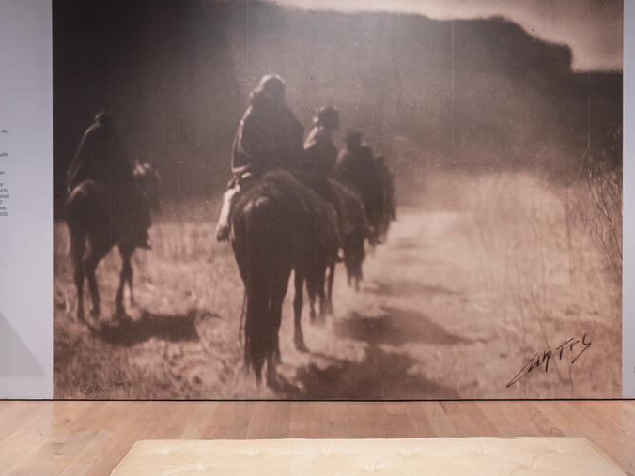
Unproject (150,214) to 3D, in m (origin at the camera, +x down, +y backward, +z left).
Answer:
(-0.17, -5.22, 1.21)

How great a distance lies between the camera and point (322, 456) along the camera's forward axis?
259 centimetres

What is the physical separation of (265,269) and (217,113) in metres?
1.19

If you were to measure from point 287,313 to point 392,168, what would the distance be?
4.26ft

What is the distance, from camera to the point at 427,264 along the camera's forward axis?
5.20 meters

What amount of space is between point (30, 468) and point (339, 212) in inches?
100

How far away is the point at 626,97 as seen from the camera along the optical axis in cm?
513

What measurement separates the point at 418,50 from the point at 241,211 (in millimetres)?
1740

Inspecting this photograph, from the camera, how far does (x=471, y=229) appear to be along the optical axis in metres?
5.18

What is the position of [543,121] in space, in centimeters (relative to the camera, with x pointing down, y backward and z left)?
(-85, -513, -165)

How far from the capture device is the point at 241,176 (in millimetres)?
5190

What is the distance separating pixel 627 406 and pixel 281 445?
336cm

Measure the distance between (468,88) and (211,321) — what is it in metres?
2.53

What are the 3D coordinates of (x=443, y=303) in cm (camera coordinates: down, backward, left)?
(48, -521, -93)

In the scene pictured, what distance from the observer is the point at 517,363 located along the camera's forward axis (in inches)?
205

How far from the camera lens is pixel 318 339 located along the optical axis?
5.24m

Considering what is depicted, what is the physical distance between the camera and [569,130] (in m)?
5.13

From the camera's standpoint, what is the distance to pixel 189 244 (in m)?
5.22
